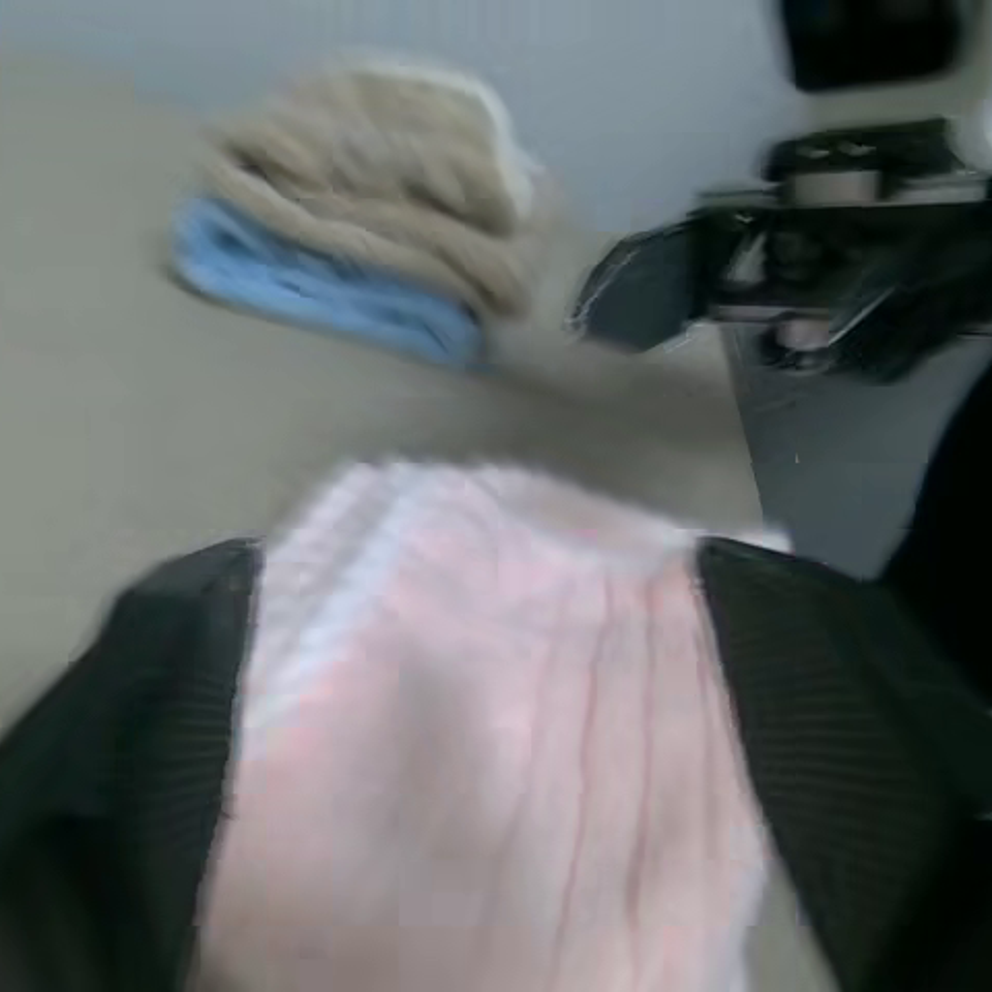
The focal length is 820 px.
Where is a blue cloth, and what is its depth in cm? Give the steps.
Location: (236, 259)
Opposite edges: (173, 230), (481, 361)
Size in pixels = sqrt((481 - 173)^2 + (361 - 230)^2) = 335 px
Real size ≈ 16.1 cm
Depth = focal length * real size / size in pixels = 820 * 16.1 / 335 = 39.4 cm
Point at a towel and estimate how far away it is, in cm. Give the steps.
Location: (391, 166)
Opposite edges: (256, 110), (547, 223)
Size in pixels = sqrt((547 - 256)^2 + (223 - 110)^2) = 312 px
Real size ≈ 14.7 cm
Depth = focal length * real size / size in pixels = 820 * 14.7 / 312 = 38.6 cm
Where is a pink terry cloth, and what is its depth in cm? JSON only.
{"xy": [492, 794], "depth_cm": 17.2}
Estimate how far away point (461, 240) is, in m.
0.370
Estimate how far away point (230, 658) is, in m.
0.089
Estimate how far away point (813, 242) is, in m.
0.211
